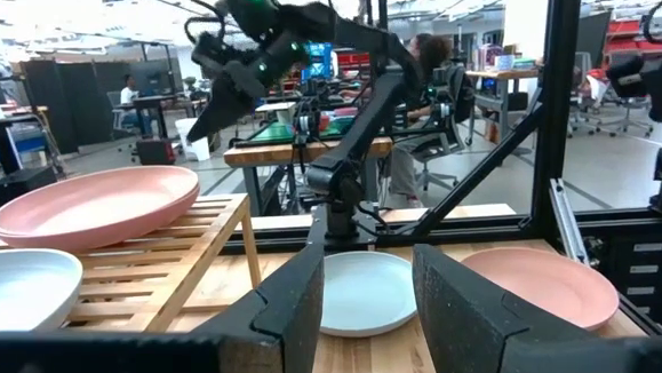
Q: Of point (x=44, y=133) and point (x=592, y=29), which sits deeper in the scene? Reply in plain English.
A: Out of point (x=44, y=133) and point (x=592, y=29), the one further from the camera is point (x=592, y=29).
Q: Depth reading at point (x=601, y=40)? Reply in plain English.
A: The camera is separated from point (x=601, y=40) by 4.63 metres.
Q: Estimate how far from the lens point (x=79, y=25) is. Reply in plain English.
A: Relative to the camera, point (x=79, y=25) sits at a depth of 4.37 metres.
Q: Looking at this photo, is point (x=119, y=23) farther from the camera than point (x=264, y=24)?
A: yep
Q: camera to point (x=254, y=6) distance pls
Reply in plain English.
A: The distance from the camera to point (x=254, y=6) is 0.49 metres.
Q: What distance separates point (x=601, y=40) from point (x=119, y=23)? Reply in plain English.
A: As the crow flies, point (x=601, y=40) to point (x=119, y=23) is 5.97 metres.
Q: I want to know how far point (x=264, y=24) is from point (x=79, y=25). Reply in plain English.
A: Measured point to point, point (x=264, y=24) and point (x=79, y=25) are 5.05 metres apart.
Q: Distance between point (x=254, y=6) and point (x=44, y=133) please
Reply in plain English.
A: Measured point to point, point (x=254, y=6) and point (x=44, y=133) are 4.20 metres apart.
